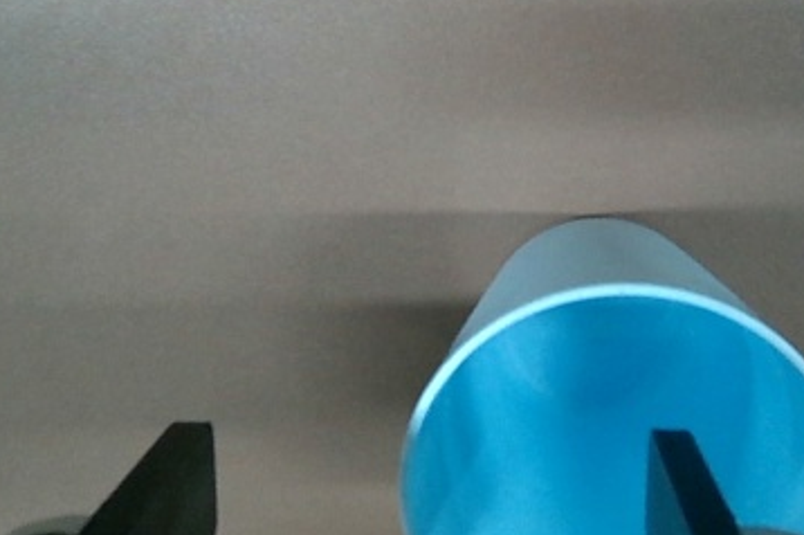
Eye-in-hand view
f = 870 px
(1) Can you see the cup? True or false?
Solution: true
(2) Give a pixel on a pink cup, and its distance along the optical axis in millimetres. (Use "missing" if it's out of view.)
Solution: missing
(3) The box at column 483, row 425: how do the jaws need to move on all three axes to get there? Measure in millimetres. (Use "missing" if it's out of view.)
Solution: missing
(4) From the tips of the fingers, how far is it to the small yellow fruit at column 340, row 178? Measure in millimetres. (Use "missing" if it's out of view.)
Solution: missing
